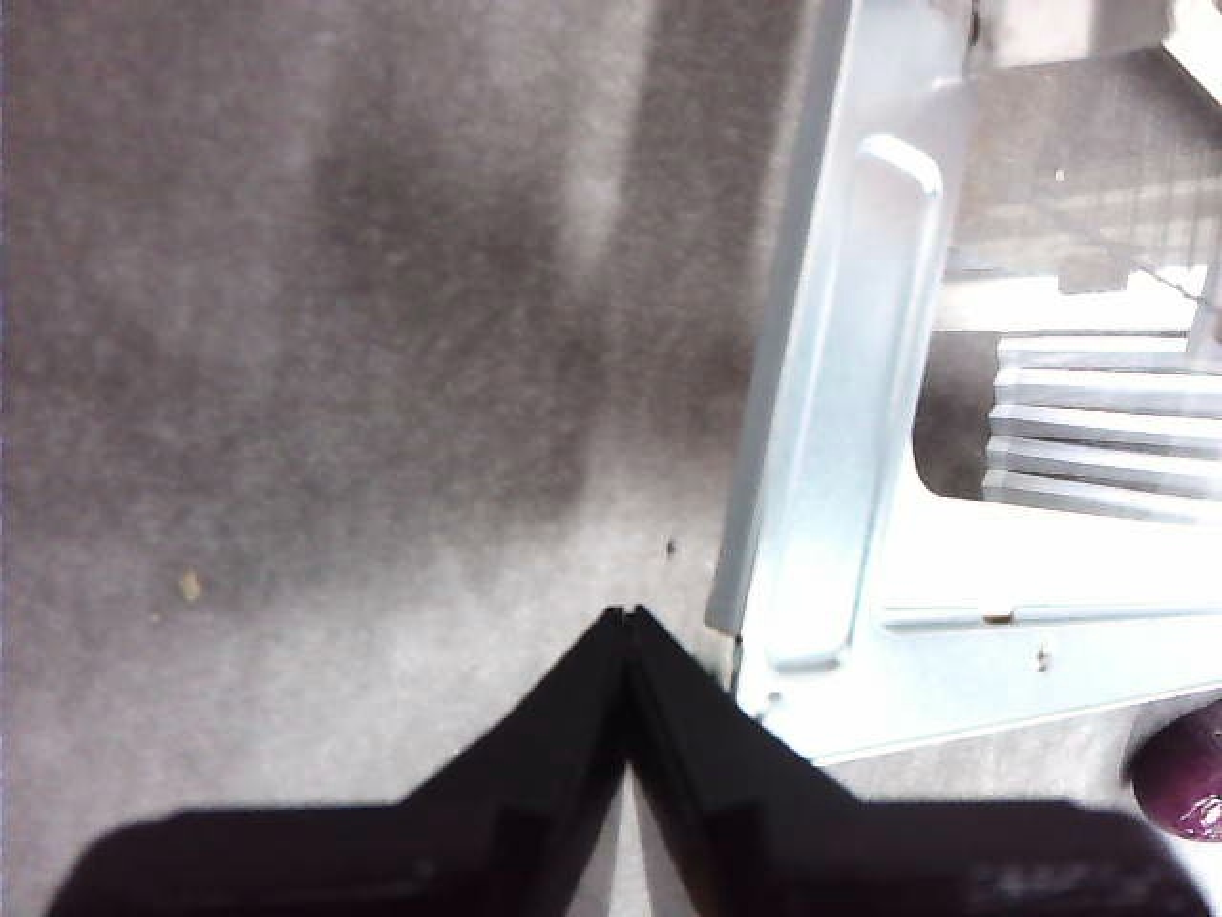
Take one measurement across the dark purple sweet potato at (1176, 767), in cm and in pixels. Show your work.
True size: about 4.2 cm
Edges: (1176, 721), (1176, 833)
Apparent size = 833 - 721 = 112 px
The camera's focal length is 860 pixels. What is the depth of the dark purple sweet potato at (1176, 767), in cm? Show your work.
Distance from the camera = focal length * true size / apparent size = 860 * 4.2 / 112 = 32.2 cm
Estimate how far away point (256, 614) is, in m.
0.125
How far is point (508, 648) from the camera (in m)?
0.152
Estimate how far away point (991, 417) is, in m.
0.226
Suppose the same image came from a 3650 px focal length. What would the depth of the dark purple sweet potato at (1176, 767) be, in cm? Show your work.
Distance from the camera = focal length * true size / apparent size = 3650 * 4.2 / 112 = 136.9 cm
